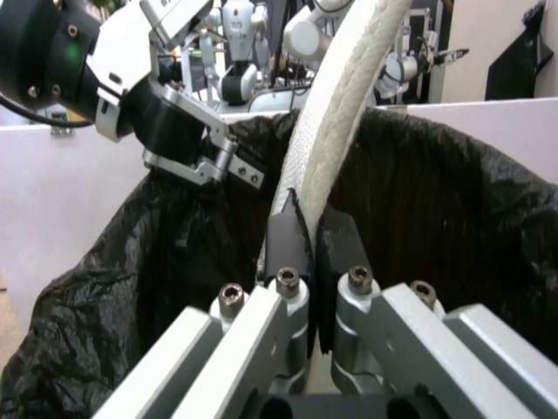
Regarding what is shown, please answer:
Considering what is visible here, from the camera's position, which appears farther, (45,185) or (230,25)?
(230,25)

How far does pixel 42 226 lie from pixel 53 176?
9.0 centimetres

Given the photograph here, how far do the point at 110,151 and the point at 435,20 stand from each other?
2118 mm

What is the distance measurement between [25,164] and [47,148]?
2.01 inches

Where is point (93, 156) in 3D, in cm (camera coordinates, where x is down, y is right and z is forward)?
(-8.0, -36.5, 55.4)

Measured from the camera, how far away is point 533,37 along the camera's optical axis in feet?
3.786

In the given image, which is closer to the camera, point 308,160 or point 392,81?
point 308,160

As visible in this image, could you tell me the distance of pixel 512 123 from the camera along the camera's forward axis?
0.634 meters

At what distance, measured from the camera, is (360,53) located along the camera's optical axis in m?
0.103

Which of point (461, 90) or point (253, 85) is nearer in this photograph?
point (461, 90)

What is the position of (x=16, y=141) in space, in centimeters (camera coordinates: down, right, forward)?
(-10.0, -50.3, 54.0)

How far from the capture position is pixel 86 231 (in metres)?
0.591

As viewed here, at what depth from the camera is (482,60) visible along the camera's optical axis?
1.451m

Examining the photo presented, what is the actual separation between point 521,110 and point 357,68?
747 mm

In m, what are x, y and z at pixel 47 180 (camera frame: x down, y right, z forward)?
(-0.045, -0.462, 0.562)

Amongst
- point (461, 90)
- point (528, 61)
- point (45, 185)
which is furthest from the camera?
point (461, 90)

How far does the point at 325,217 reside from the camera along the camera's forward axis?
0.113m

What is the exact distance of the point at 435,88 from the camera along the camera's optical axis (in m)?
1.845

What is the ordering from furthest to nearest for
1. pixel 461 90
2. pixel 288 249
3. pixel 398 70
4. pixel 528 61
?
pixel 461 90
pixel 528 61
pixel 398 70
pixel 288 249

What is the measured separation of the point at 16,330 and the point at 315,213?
2.850 feet

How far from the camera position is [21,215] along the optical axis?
57.6cm

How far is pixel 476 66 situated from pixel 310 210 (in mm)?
1819

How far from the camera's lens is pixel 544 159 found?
662 mm
